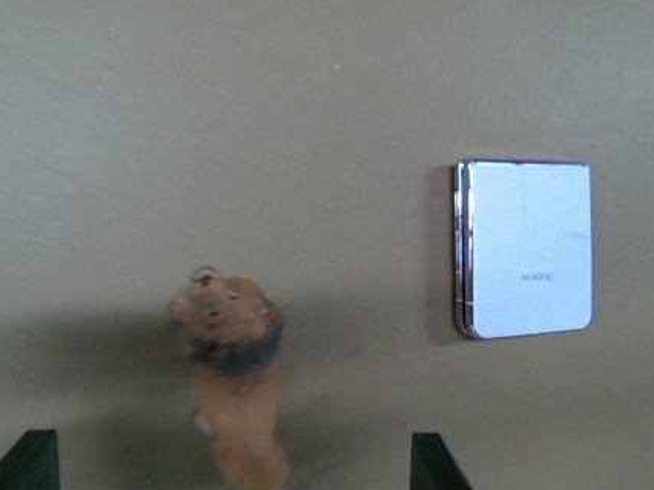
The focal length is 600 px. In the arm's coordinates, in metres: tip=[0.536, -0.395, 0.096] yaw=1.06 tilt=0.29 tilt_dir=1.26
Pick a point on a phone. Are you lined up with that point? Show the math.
Phone: pixel (521, 212)
Going straight down, the gripper lands at: (202, 386)
Error right in the image ≈ 0.167 m
Error up in the image ≈ 0.059 m
Image right, in the arm's axes = (cos(yaw), sin(yaw)) = (cos(1.06), sin(1.06)) = (0.489, 0.872)
Image up, in the arm's axes = (-sin(yaw), cos(yaw)) = (-0.872, 0.489)
Move = error right × image right + error up × image up = 0.167 × (0.489, 0.872) + 0.059 × (-0.872, 0.489) = (0.030, 0.174) m
Target = tip + move = (0.536, -0.395) + (0.030, 0.174) = (0.566, -0.221) m
Distance to move = √(0.030² + 0.174²) = 0.177 m
Lined up (within 0.02 m)? 0.177 ≥ 0.02, so no
